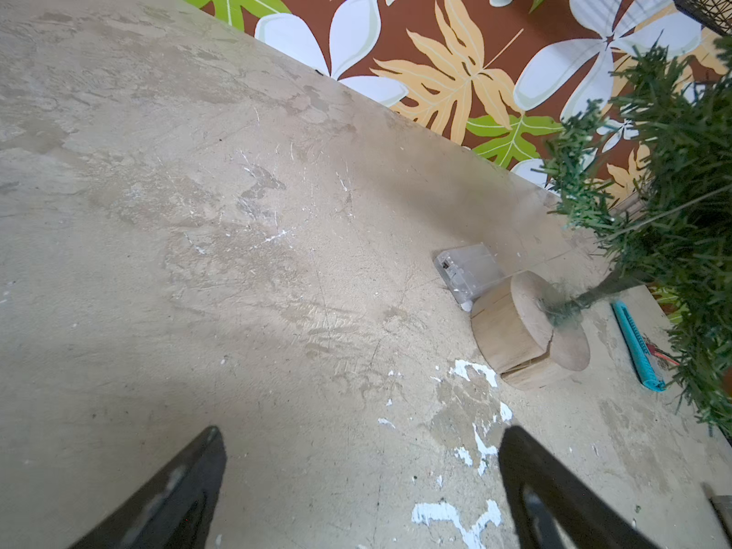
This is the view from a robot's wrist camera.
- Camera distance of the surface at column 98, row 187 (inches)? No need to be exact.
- ~8 in.
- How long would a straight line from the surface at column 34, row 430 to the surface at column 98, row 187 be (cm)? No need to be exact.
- ~14 cm.
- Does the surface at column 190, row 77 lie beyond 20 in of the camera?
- Nope.
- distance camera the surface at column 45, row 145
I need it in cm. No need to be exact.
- ~19 cm.
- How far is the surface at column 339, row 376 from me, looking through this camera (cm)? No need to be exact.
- ~21 cm.
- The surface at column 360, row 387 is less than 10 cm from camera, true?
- Nope.
